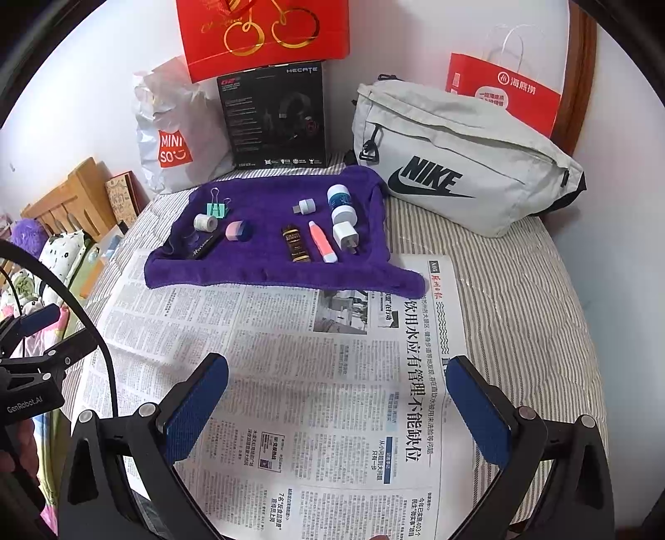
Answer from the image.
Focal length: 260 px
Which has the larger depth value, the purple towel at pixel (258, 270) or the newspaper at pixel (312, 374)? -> the purple towel
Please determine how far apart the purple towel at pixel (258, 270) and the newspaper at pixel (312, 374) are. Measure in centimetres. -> 13.9 cm
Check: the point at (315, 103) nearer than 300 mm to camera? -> no
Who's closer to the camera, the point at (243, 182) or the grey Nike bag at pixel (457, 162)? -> the grey Nike bag at pixel (457, 162)
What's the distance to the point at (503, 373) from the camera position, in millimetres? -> 237 mm
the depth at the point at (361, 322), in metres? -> 0.287 m
